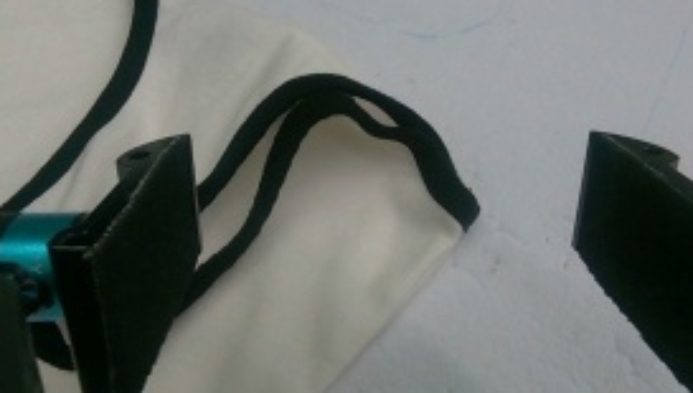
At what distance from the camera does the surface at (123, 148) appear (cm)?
About 17.8 cm.
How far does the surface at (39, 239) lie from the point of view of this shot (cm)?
About 7.5 cm.
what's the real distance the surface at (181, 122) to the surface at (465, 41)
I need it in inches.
About 4.6 in.
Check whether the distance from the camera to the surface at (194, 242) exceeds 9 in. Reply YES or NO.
NO.
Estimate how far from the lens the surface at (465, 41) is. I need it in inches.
About 8.7 in.
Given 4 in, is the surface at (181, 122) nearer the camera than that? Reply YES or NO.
NO.
